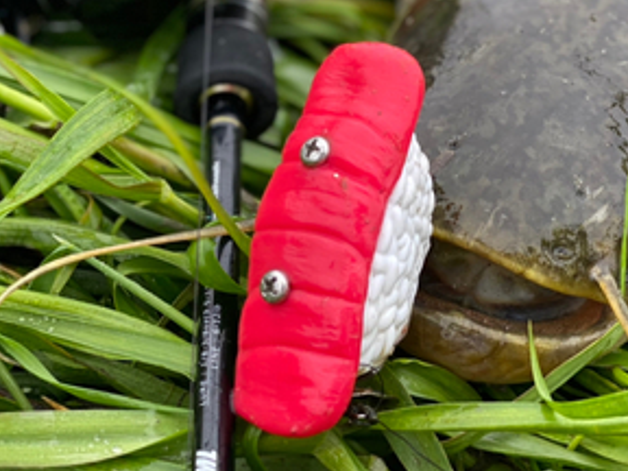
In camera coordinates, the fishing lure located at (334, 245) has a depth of 10in.
